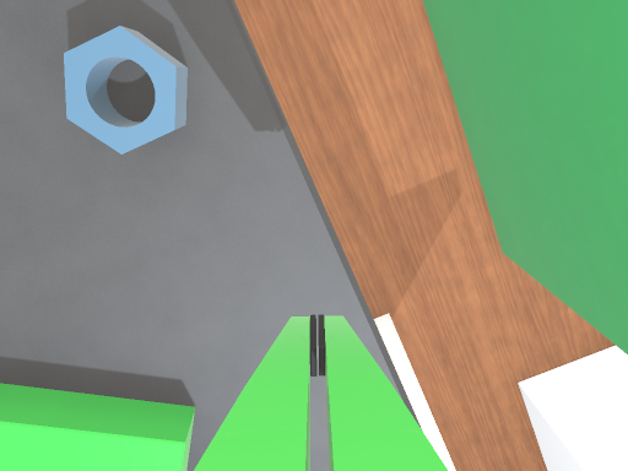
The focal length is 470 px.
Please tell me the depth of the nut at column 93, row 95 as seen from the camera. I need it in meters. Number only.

0.18

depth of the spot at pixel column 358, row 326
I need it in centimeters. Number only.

23

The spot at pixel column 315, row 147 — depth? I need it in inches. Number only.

44

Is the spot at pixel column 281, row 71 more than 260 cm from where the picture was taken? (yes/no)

no

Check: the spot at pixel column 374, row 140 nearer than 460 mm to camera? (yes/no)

no

